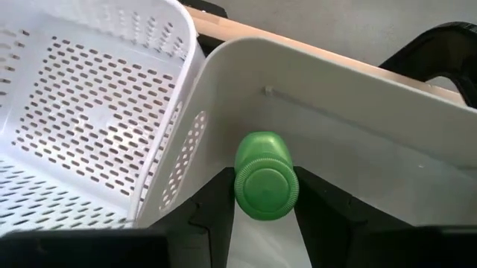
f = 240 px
Would the green bottle make it through a 2 inches-wide passage? Return a boolean.
Answer: True
What depth does the camera see the green bottle at? Round it.
Answer: About 3 inches
